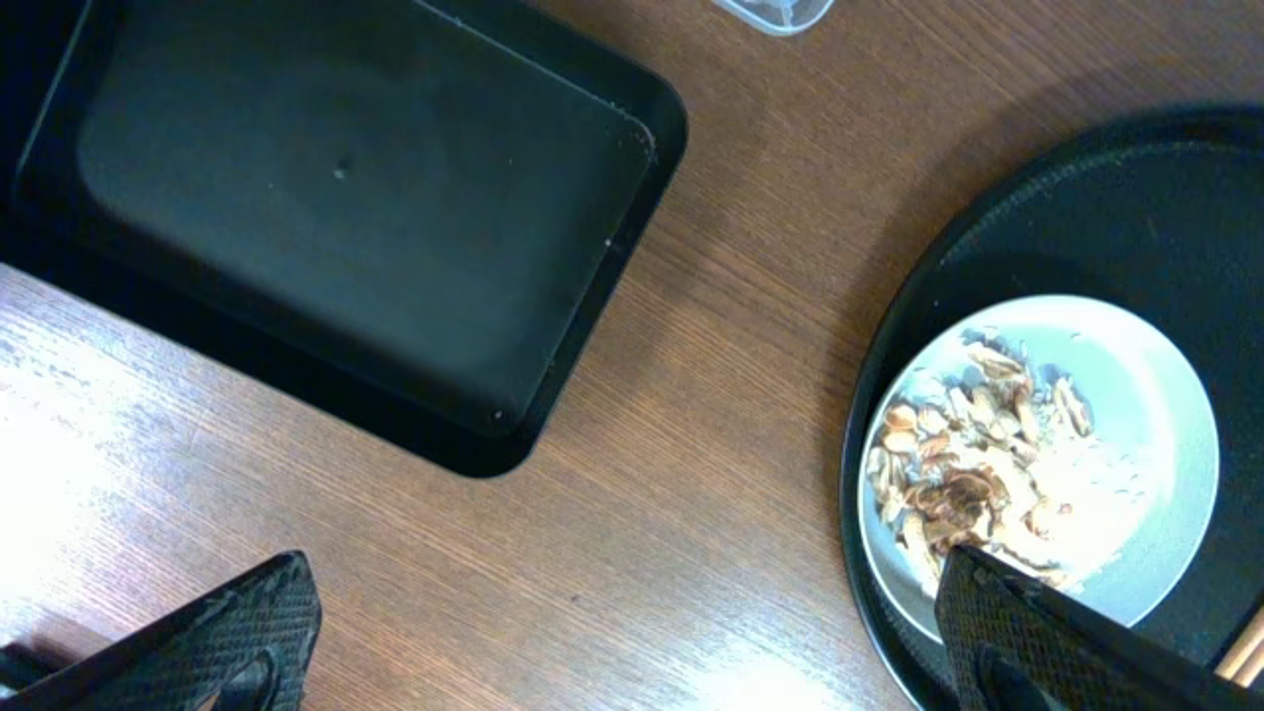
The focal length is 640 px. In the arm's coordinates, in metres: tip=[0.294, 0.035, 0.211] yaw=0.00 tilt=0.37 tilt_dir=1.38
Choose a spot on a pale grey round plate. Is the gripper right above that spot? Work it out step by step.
Pale grey round plate: pixel (1081, 338)
Where the gripper would land: (598, 383)
Offset right in the picture ≈ 0.244 m
Offset up in the picture ≈ 0.025 m
Picture right, in the arm's axes = (cos(yaw), sin(yaw)) = (cos(0.00), sin(0.00)) = (1.000, 0.000)
Picture up, in the arm's axes = (-sin(yaw), cos(yaw)) = (0.000, 1.000)
Move = offset right · picture right + offset up · picture up = 0.244 · (1.000, 0.000) + 0.025 · (0.000, 1.000) = (0.244, 0.025) m
New position = tip + move = (0.294, 0.035) + (0.244, 0.025) = (0.538, 0.060) m
Length of the move = √(0.244² + 0.025²) = 0.245 m
Lined up (within 0.02 m)? 0.245 ≥ 0.02, so no
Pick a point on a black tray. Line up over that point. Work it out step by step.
Black tray: pixel (1120, 224)
Where the gripper would land: (598, 383)
Offset right in the picture ≈ 0.266 m
Offset up in the picture ≈ 0.083 m
Picture right, in the arm's axes = (cos(yaw), sin(yaw)) = (cos(0.00), sin(0.00)) = (1.000, 0.000)
Picture up, in the arm's axes = (-sin(yaw), cos(yaw)) = (0.000, 1.000)
Move = offset right · picture right + offset up · picture up = 0.266 · (1.000, 0.000) + 0.083 · (0.000, 1.000) = (0.266, 0.083) m
New position = tip + move = (0.294, 0.035) + (0.266, 0.083) = (0.560, 0.118) m
Length of the move = √(0.266² + 0.083²) = 0.279 m
Lined up before the move (within 0.02 m)? 0.279 ≥ 0.02, so no
